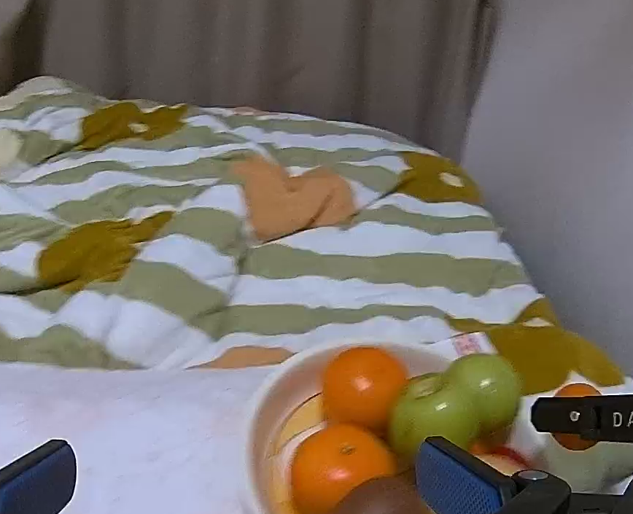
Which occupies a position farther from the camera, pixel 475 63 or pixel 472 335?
pixel 475 63

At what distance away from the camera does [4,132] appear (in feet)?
3.098

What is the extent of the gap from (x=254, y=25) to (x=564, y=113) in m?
0.746

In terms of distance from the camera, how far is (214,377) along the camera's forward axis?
38.0 cm

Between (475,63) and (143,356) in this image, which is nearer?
(143,356)

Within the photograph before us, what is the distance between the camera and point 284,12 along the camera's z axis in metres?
1.271

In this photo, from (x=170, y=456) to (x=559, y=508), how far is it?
0.879 ft

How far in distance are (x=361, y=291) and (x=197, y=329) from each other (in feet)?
0.844

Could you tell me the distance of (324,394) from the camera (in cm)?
33.0

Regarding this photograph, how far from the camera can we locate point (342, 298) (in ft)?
2.525

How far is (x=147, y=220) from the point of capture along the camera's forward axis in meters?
0.805

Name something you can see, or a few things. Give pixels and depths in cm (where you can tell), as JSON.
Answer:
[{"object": "orange", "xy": [578, 390]}, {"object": "white towel", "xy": [101, 418], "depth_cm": 31.6}, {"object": "bowl", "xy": [261, 440], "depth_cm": 30.3}]

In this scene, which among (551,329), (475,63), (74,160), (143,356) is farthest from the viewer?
(475,63)

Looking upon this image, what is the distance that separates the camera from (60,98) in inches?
43.47

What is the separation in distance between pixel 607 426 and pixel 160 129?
1072 mm

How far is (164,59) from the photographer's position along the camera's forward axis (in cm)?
130.0

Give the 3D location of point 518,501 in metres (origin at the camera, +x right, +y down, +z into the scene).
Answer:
(0.039, 0.044, 0.090)

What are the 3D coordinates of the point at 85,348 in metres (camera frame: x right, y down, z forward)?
(-0.249, 0.096, 0.548)
